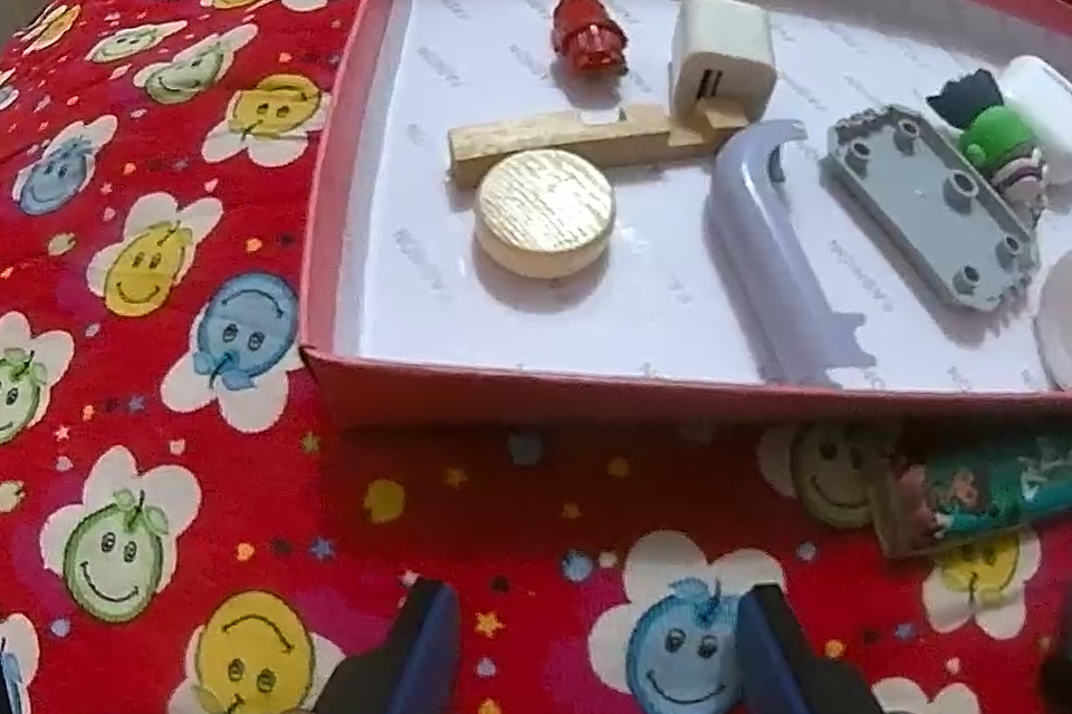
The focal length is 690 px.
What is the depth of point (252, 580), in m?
0.122
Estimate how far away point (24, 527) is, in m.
0.114
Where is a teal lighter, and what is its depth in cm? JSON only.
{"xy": [999, 484], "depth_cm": 13.3}
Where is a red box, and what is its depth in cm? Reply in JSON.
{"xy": [509, 391], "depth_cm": 11.1}
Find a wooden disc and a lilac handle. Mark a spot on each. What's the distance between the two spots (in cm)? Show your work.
Wooden disc: at (545, 213), depth ≈ 14.2 cm
Lilac handle: at (772, 253), depth ≈ 14.0 cm
Difference in the image plane ≈ 4.9 cm
Depth difference = 14.2 - 14.0 = 0.2 cm
Total distance = sqrt(difference in the image plane^2 + depth difference^2) = sqrt(4.9^2 + 0.2^2) = 4.9 cm
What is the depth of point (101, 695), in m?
0.106
